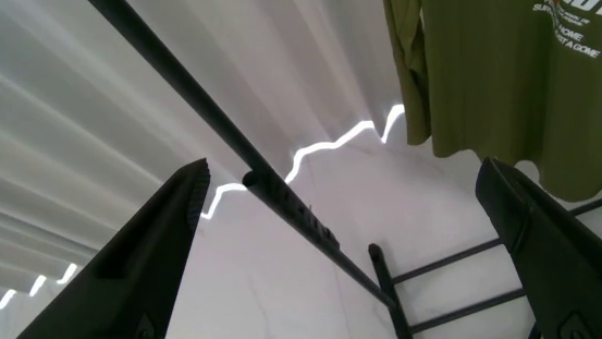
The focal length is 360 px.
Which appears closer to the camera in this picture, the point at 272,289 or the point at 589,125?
the point at 589,125

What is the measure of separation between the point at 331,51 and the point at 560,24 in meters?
0.811

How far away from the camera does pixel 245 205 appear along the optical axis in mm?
1447

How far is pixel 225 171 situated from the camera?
1442 mm

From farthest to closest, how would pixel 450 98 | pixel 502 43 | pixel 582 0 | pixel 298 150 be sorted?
pixel 298 150 → pixel 450 98 → pixel 502 43 → pixel 582 0

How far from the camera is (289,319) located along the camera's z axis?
3.636ft

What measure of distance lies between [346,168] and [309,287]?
0.454m

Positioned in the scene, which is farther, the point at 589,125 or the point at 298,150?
the point at 298,150

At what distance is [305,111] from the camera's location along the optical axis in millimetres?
1289

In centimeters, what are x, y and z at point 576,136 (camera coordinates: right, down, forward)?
(36.6, -4.4, 45.0)

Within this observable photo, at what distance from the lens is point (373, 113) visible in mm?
1295

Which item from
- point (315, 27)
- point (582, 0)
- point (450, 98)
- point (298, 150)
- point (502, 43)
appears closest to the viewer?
point (582, 0)

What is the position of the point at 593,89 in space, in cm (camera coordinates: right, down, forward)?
(33.2, -9.0, 38.4)

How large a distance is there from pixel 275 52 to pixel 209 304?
897 mm

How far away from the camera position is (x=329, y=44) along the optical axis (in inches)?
43.00

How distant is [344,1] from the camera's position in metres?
0.997

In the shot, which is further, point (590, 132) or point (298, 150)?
point (298, 150)

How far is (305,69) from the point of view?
3.776ft

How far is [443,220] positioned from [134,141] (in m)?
1.048

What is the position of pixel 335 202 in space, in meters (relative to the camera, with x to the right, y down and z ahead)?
(0.128, 0.120, 1.273)

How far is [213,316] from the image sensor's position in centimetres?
123.1

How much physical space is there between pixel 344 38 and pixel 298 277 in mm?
778

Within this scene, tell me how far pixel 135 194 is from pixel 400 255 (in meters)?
1.017
